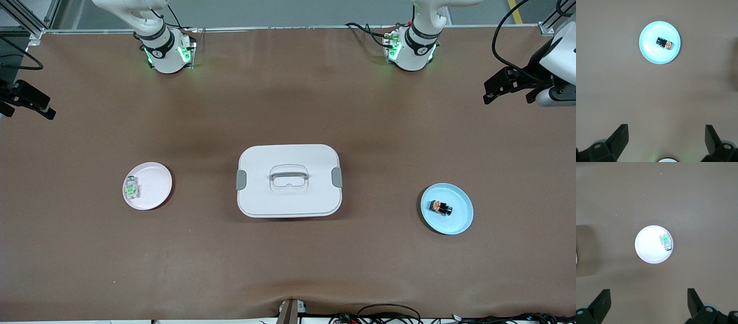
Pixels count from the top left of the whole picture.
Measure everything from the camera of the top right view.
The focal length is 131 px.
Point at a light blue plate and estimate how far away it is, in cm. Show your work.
Position in the image: (650, 50)
Endpoints: (659, 21), (659, 64)
Size in pixels = 64 - 21 = 43 px
Actual size ~ 18.6 cm
Depth = focal length * actual size / size in pixels = 131 * 18.6 / 43 = 56.7 cm
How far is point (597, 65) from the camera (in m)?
0.627
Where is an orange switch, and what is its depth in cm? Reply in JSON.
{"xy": [664, 42], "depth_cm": 57.0}
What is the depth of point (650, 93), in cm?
64.5
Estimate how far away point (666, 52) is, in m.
0.600
